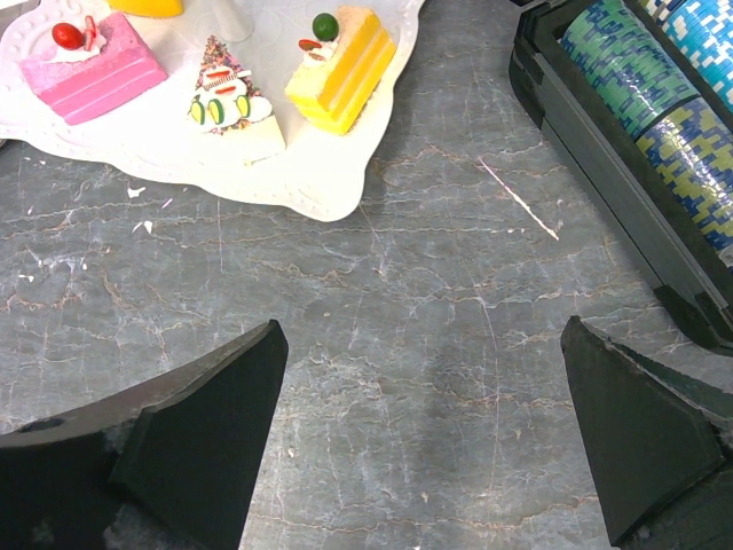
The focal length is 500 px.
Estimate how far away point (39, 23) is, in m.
0.309
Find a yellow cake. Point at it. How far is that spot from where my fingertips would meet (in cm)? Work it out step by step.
Where the fingertips would meet: at (422, 332), depth ≈ 15.0 cm
Yellow cake: at (340, 56), depth ≈ 26.9 cm
Forward = object depth − fingertip depth = 26.9 − 15.0 = 11.9 cm
Right of the fingertips ≈ -4.6 cm
Down from the fingertips ≈ -13.7 cm
Straight-line distance = √(forward² + right² + down²) = √(11.9² + (-4.6)² + (-13.7)²) = 18.7 cm
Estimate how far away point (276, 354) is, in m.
0.142
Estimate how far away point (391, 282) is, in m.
0.281
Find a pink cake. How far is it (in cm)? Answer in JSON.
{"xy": [94, 69], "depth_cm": 28.2}
